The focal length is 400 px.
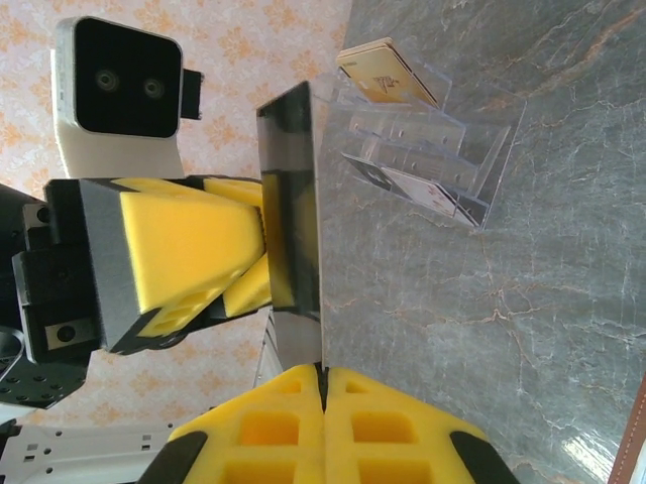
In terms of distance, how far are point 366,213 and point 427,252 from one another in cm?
13.4

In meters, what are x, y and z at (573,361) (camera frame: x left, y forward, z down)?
(-0.144, 0.227, 0.071)

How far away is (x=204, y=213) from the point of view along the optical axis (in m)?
0.109

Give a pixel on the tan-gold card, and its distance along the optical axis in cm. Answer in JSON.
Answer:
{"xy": [389, 76], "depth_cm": 27.0}

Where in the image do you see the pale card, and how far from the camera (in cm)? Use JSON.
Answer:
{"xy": [419, 189], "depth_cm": 32.0}

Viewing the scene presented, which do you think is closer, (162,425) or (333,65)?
(162,425)

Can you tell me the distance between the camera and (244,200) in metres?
0.140

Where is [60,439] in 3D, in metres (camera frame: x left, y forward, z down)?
(0.273, 0.399, 0.205)

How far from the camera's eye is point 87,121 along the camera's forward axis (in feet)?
0.502

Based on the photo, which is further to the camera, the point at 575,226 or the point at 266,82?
the point at 266,82

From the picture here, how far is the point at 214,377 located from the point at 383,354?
19.93 inches

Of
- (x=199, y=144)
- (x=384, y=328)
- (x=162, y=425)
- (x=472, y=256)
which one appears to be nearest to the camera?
(x=472, y=256)

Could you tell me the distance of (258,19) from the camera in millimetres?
648

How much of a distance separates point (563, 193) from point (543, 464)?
0.167m

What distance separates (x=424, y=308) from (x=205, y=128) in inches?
19.43

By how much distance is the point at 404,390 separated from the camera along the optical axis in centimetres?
37.0

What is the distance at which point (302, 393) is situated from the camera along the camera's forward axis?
7.6cm

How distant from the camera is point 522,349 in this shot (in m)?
0.260

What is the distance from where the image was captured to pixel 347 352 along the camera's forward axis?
48.1 cm
